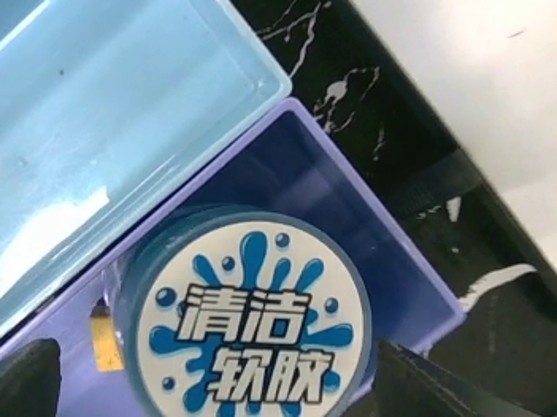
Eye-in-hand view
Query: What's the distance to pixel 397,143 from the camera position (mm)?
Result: 228
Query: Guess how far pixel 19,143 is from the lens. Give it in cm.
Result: 21.3
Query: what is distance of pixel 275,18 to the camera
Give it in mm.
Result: 218
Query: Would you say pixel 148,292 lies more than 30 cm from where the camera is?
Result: No
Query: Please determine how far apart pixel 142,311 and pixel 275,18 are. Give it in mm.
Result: 119
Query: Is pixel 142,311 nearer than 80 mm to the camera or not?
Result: No
